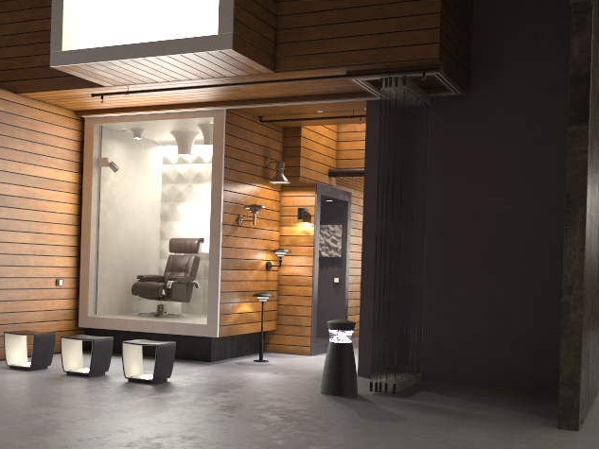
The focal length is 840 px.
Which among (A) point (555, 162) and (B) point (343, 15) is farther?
(A) point (555, 162)

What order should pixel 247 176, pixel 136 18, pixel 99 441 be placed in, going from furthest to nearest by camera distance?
pixel 247 176 > pixel 136 18 > pixel 99 441

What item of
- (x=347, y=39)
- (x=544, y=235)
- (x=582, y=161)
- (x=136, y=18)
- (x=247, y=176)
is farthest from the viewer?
(x=247, y=176)

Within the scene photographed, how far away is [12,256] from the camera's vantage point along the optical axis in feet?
30.9

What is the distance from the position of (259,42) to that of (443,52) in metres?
1.68

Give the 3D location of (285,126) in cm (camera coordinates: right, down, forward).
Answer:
(-20, -131, 1132)

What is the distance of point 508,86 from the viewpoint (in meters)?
8.80

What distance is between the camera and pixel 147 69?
8198 mm

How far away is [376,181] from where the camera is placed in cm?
926

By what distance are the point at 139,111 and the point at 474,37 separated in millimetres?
3959

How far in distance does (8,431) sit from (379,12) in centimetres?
492

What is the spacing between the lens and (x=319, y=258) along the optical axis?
1253 cm

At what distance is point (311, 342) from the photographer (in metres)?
11.1

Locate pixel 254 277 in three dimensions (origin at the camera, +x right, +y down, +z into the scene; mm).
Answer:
(-581, 676, 10651)

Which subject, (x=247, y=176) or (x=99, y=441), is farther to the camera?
(x=247, y=176)

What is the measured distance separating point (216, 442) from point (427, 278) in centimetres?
412

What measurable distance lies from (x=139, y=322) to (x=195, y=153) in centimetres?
286

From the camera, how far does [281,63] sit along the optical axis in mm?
8227

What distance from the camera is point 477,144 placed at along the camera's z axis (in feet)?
29.1

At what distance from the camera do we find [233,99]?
31.5 feet

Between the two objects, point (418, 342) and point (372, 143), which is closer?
point (418, 342)

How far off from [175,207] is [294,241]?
75.0 inches

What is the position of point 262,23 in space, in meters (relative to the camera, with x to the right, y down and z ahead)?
(-0.35, -1.89, 7.99)
